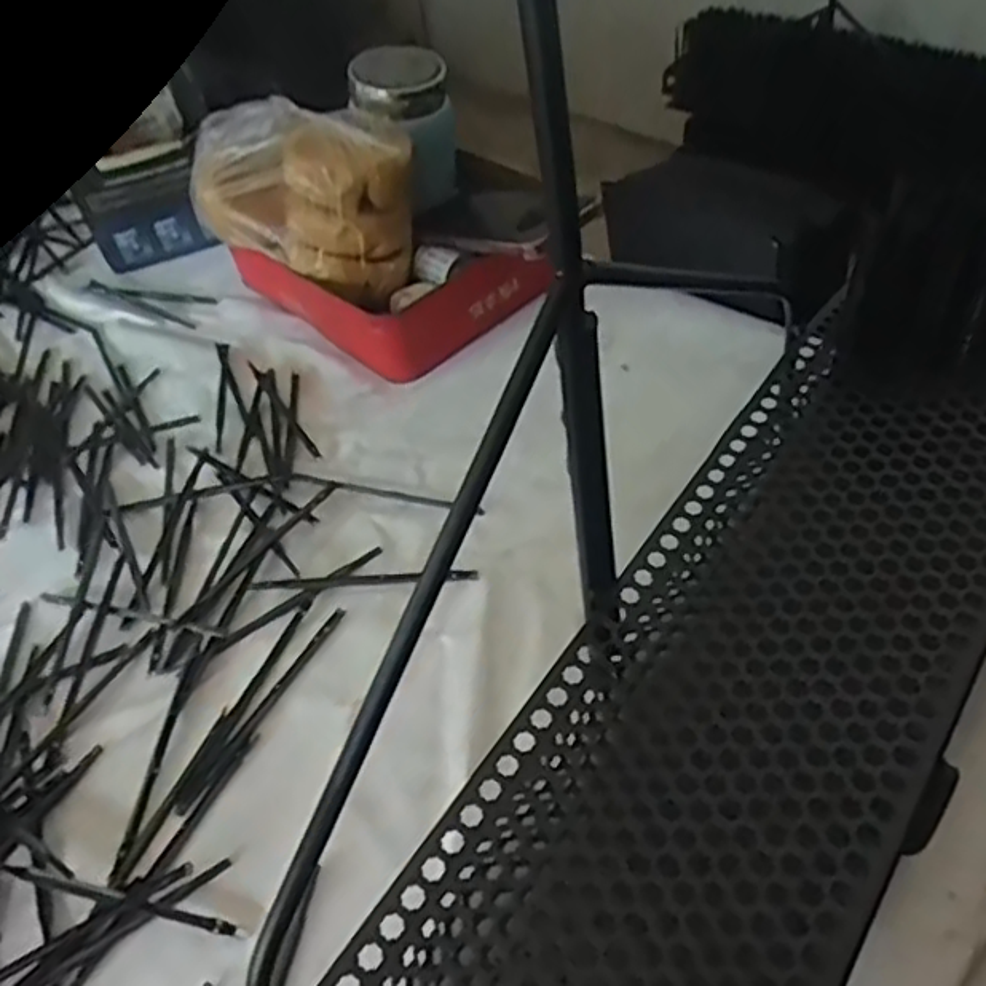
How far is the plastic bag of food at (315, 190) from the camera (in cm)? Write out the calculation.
Opposite edges: (190, 198), (410, 198)
Real span: about 16.7 cm
Span in the image = 410 - 190 = 220 px
Focal length: about 890 px
Distance from the camera = focal length * real span / span in the image = 890 * 16.7 / 220 = 67.6 cm
